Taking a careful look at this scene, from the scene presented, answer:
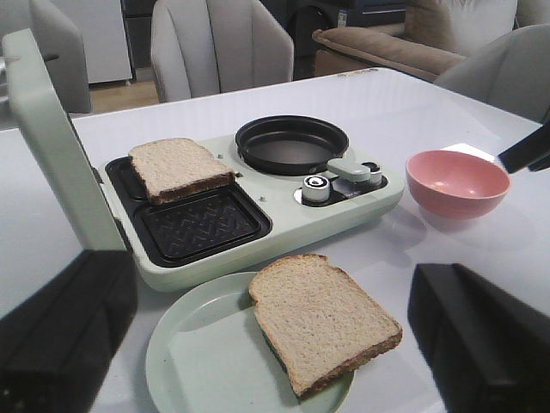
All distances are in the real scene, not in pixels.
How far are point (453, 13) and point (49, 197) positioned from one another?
1823mm

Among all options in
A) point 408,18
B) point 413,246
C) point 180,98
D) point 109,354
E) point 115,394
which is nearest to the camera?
point 109,354

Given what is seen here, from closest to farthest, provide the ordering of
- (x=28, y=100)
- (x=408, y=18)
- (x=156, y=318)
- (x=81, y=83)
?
(x=28, y=100) → (x=156, y=318) → (x=81, y=83) → (x=408, y=18)

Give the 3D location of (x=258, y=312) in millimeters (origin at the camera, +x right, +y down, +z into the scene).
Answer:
(-17, 119, 402)

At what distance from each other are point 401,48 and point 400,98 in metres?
0.767

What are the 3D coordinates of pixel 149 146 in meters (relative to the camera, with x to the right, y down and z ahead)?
(-0.174, -0.056, 0.584)

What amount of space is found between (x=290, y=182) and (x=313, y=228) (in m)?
0.084

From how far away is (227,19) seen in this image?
55.55 inches

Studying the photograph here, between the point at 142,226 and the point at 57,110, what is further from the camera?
the point at 142,226

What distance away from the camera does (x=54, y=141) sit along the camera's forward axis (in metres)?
0.291

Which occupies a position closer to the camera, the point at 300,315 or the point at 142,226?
the point at 300,315

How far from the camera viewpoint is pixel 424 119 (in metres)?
0.885

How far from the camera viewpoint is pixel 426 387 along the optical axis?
14.52 inches

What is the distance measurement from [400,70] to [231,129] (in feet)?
3.375

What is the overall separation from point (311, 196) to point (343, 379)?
0.674 feet

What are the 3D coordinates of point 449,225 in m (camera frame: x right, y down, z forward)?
(0.234, 0.052, 0.570)

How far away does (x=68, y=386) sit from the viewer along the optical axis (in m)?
0.071

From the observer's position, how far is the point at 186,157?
0.559 metres

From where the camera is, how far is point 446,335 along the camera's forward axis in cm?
8.5

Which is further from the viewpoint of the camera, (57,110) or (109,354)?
(57,110)

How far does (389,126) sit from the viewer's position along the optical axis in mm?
852

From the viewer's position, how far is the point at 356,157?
0.610 meters

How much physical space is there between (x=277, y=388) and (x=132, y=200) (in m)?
0.270
